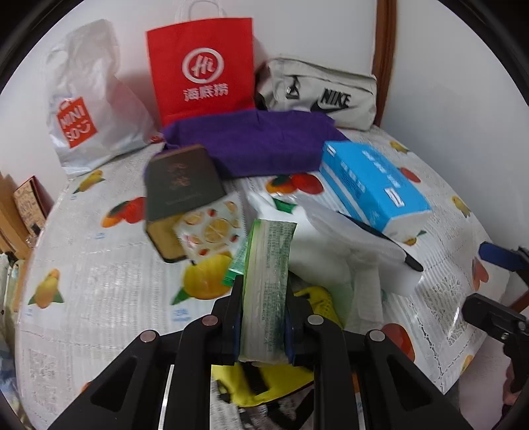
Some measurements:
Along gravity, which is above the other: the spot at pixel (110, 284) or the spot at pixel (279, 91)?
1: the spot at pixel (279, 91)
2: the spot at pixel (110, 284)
1
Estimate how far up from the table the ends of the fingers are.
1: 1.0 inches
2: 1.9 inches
2
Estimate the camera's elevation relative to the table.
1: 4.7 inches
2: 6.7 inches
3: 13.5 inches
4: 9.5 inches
2
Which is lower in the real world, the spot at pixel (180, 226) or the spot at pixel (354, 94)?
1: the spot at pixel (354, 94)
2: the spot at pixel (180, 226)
2
